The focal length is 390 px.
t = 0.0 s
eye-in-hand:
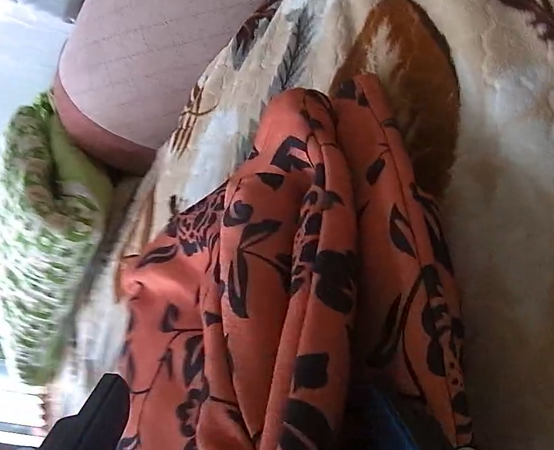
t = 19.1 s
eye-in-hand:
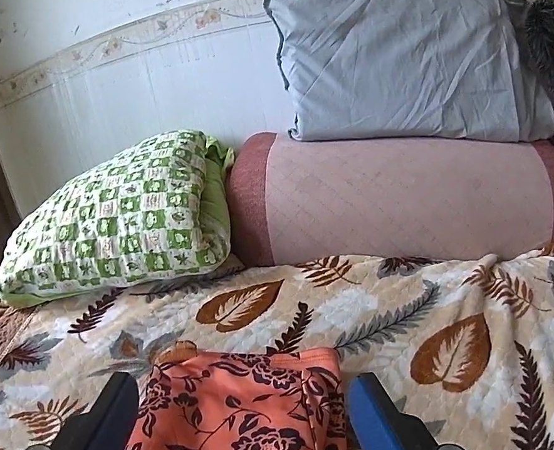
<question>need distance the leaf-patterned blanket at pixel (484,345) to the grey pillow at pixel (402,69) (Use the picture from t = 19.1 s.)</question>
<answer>roughly 23.0 inches</answer>
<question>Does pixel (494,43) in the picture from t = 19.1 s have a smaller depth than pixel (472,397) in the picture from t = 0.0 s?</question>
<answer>no</answer>
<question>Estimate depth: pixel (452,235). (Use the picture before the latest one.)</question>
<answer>roughly 6.0 inches</answer>
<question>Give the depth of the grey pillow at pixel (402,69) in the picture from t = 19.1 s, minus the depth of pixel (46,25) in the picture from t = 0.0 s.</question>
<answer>6.4 inches</answer>
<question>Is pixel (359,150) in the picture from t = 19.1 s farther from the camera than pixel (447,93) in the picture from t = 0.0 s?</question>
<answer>yes</answer>
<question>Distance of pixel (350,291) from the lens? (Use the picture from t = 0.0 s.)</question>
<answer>roughly 4.4 inches</answer>
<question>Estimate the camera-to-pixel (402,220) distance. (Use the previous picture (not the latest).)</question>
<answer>roughly 5.0 inches</answer>
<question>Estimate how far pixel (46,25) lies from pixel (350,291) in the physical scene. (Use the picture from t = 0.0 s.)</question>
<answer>roughly 32.2 inches</answer>
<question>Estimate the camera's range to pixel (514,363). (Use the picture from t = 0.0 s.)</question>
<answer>roughly 4.4 inches</answer>
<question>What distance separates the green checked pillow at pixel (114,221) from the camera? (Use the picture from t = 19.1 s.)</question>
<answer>roughly 27.1 inches</answer>
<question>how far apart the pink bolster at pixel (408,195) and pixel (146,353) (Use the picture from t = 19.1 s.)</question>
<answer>roughly 22.2 inches</answer>
